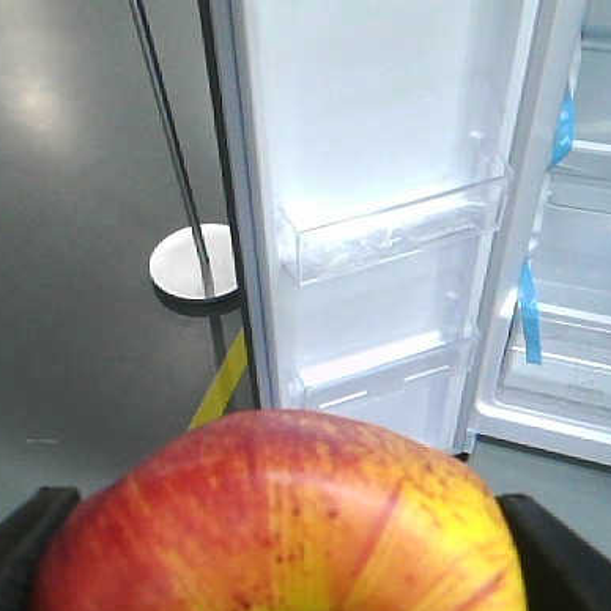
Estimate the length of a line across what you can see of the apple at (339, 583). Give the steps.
Physical size ≈ 5.8 cm
Opposite edges: (38, 583), (522, 583)
Size in pixels = 522 - 38 = 484 px
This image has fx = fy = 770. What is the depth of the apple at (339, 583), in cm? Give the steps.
Distance from the camera = focal length × physical size / size in pixels = 770 × 5.8 / 484 = 9.2 cm
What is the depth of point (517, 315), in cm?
133.3
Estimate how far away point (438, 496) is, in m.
0.095
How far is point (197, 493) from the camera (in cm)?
9.2
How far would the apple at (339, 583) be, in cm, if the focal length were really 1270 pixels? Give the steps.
Distance from the camera = focal length × physical size / size in pixels = 1270 × 5.8 / 484 = 15.2 cm
